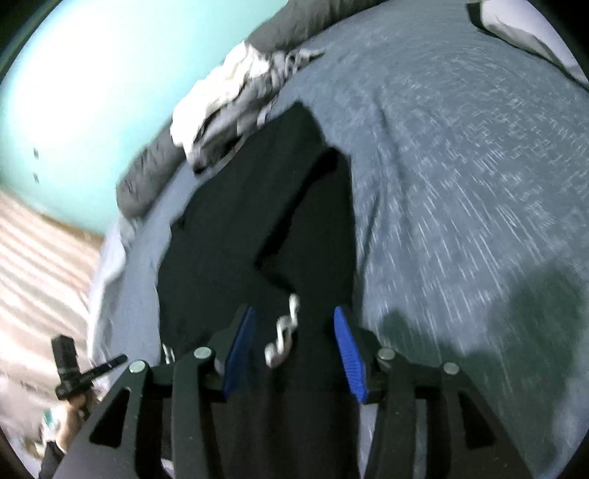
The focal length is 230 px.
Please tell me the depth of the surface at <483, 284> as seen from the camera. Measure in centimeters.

10.0cm.

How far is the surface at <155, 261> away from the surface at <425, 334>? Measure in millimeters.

686mm.

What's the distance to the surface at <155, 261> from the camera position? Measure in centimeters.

59.1cm.

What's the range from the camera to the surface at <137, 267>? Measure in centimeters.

78.9cm.

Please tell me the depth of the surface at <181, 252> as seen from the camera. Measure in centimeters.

41.6cm.

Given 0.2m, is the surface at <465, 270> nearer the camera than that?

Yes.

